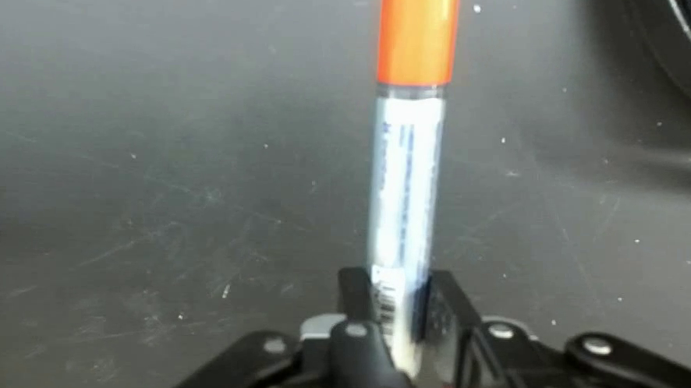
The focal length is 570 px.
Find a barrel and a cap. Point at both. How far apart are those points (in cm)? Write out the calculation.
Barrel: at (406, 188), depth ≈ 14.9 cm
Cap: at (419, 25), depth ≈ 13.5 cm
Difference in the image plane ≈ 3.7 cm
Depth difference = 14.9 − 13.5 = 1.4 cm
Straight-line distance = √(difference in the image plane² + depth difference²) = √(3.7² + 1.4²) = 4.0 cm
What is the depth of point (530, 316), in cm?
29.9
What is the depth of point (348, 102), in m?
0.266
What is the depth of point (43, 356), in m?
0.322
